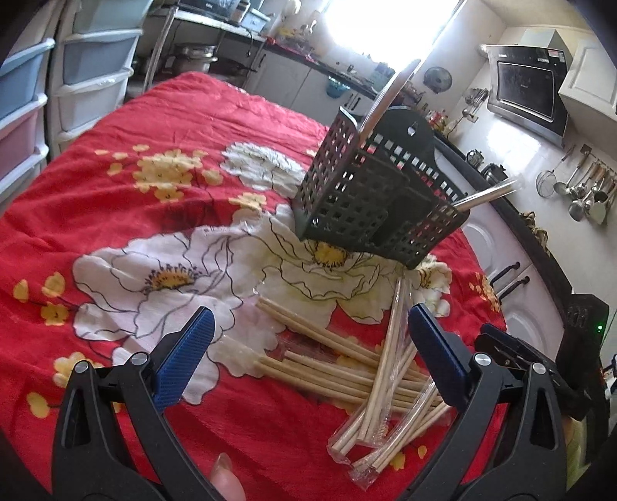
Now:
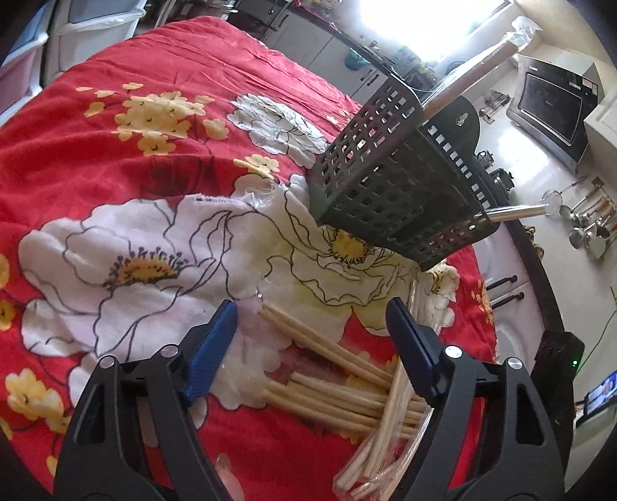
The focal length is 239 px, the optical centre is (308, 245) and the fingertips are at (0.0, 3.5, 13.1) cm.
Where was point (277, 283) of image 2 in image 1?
[271, 285]
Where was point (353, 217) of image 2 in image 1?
[330, 230]
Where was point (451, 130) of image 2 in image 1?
[407, 140]
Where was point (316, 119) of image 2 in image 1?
[296, 155]
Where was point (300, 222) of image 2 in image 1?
[285, 239]
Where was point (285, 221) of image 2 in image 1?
[273, 240]
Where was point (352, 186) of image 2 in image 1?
[321, 205]
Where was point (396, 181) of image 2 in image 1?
[356, 194]
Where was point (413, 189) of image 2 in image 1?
[373, 197]
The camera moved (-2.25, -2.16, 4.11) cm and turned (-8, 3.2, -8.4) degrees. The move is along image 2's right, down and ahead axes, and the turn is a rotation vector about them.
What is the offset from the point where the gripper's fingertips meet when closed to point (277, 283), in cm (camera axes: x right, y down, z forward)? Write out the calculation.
Same point in image 1: (271, 285)
Lens distortion: small
Corrected for the turn = (271, 285) rotated by (8, -3.2, 8.4) degrees = (255, 245)
Parallax in y = 245 - 283 = -38 px
Pixels from centre = 245 - 245 = 0 px
Depth = (focal length * move down - pixels from centre * move ahead) / parallax = (239 * (-2.16) - 0 * 4.11) / (-38) = (-516.24 - 0) / (-38) = -516.24 / (-38) = 13.6 cm
Right of the camera = (x - centre x) * depth / focal length = (277 - 308) * 13.6 / 239 = -1.8 cm
Down from the camera = (y - centre y) * depth / focal length = (283 - 245) * 13.6 / 239 = 2.2 cm
Offset = (right, down, depth) - fingertips = (-1.8, 2.2, 13.6) - (0.0, 3.5, 13.1) = (-1.8, -1.3, 0.5) cm
Would the fingertips close on that exact spot? maybe
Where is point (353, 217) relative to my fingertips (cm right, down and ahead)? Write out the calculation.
Same point in image 1: (330, 230)
Lens distortion: small
Corrected for the turn = (330, 230) rotated by (8, -3.2, 8.4) degrees = (321, 199)
Parallax in x = 321 - 353 = -32 px
Pixels from centre = 321 - 308 = 13 px
Depth = (focal length * move right - pixels from centre * move ahead) / parallax = (239 * (-2.25) - 13 * 4.11) / (-32) = (-537.75 - 53.43) / (-32) = -591.18 / (-32) = 18.5 cm
Right of the camera = (x - centre x) * depth / focal length = (353 - 308) * 18.5 / 239 = 3.5 cm
Down from the camera = (y - centre y) * depth / focal length = (217 - 245) * 18.5 / 239 = -2.2 cm
Offset = (right, down, depth) - fingertips = (3.5, -2.2, 18.5) - (0.0, 3.5, 13.1) = (3.5, -5.7, 5.4) cm
Would the fingertips close on that exact spot? no
